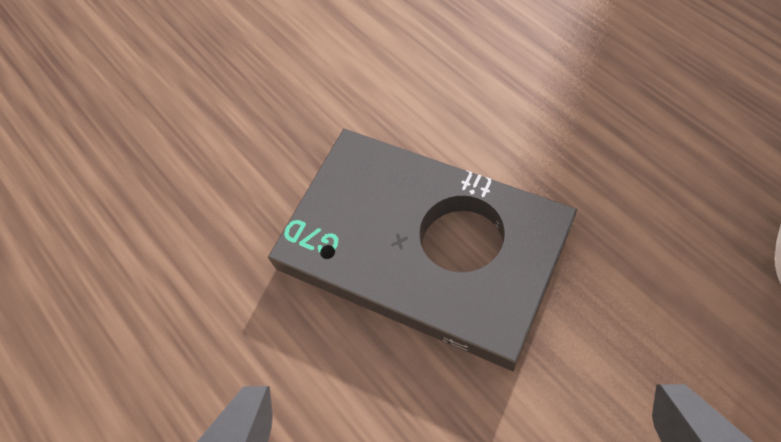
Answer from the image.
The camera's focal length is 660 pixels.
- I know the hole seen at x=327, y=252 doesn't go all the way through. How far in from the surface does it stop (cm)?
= 0.9
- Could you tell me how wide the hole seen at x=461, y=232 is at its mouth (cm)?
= 2.8
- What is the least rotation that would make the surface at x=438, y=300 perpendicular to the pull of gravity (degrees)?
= 0
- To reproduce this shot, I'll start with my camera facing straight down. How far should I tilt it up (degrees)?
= 27
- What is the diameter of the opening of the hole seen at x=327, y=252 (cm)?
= 0.5
